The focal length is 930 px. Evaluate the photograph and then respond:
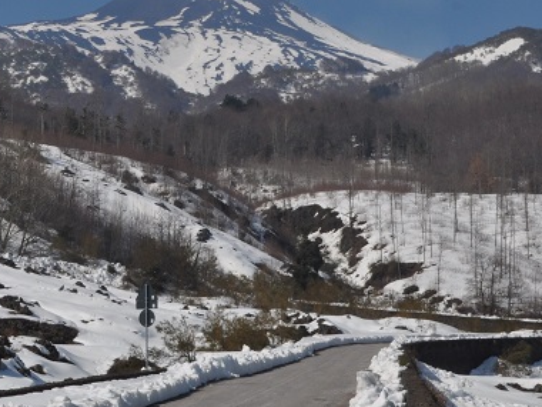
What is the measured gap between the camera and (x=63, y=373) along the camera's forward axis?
31.4 meters

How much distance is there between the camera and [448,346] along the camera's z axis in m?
47.9

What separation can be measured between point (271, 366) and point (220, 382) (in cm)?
763

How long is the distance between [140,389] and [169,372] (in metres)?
5.52

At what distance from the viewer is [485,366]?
51.6 metres

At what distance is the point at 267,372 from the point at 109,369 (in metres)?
6.25

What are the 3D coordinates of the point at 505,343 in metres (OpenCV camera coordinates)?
(13.10, 7.81, 54.28)

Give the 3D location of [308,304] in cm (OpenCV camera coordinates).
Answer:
(308, 852, 7990)

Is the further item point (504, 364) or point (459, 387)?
point (504, 364)

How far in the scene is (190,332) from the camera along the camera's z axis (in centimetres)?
4174

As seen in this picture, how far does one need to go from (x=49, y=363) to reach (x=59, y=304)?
16.9 m

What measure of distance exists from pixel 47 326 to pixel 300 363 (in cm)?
1117

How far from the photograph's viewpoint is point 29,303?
46.3 metres

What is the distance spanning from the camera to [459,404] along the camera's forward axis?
2428cm

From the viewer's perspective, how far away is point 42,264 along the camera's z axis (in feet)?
255

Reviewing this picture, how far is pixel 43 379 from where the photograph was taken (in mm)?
28429

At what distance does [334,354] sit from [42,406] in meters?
29.3

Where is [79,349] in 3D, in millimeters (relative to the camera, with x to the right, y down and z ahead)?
(-7929, 5984, 38108)

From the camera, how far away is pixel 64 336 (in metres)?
39.2

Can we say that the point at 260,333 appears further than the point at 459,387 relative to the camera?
Yes

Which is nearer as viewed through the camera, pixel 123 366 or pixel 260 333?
pixel 123 366
